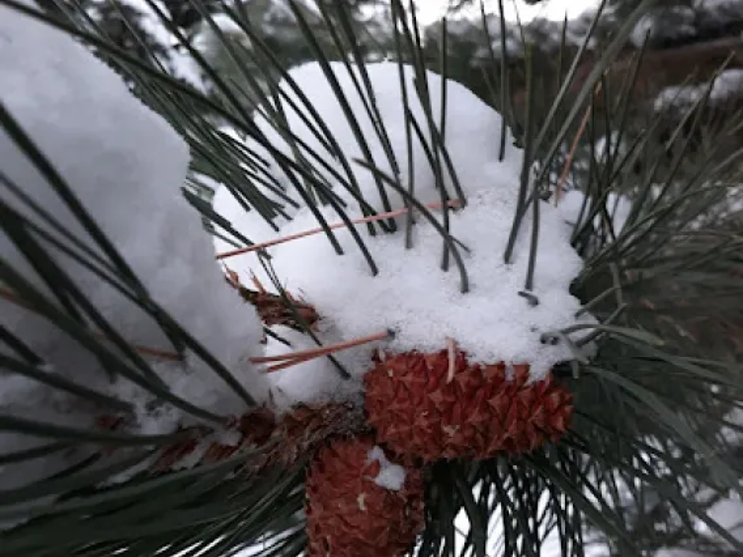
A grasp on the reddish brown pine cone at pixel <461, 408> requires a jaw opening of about 28 mm.
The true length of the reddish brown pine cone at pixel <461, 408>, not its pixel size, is 58 mm.
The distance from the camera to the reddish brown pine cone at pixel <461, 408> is 329 mm.
